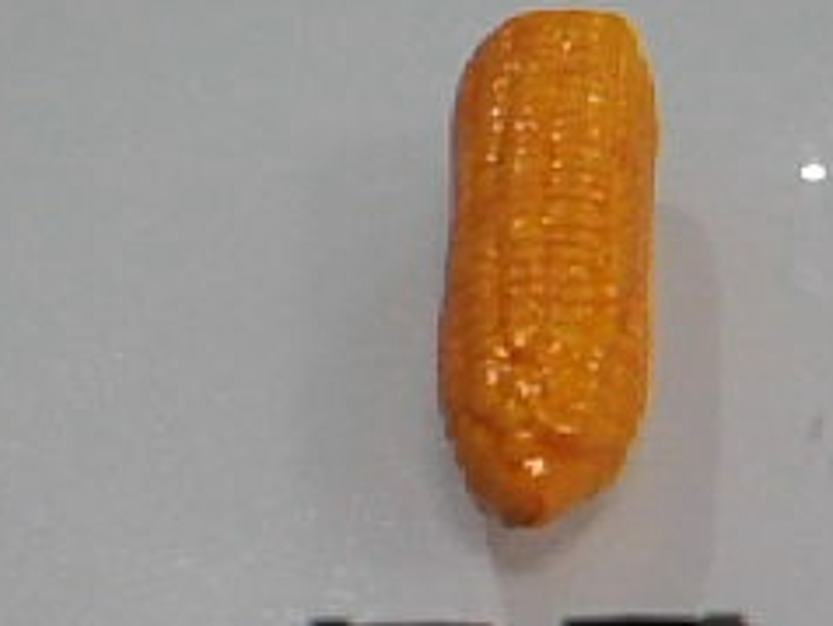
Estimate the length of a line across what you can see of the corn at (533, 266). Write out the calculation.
Actual span ≈ 3.7 cm
Opposite edges: (448, 264), (648, 270)
Span in the image = √((648 − 448)² + (270 − 264)²) = 200 px
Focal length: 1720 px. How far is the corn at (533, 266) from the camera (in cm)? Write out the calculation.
Depth = focal length × actual span / span in the image = 1720 × 3.7 / 200 = 31.8 cm
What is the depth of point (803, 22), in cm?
43.9
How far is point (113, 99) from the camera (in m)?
0.45
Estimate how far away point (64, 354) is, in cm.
36.6
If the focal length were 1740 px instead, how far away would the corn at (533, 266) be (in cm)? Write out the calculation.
Depth = focal length × actual span / span in the image = 1740 × 3.7 / 200 = 32.2 cm
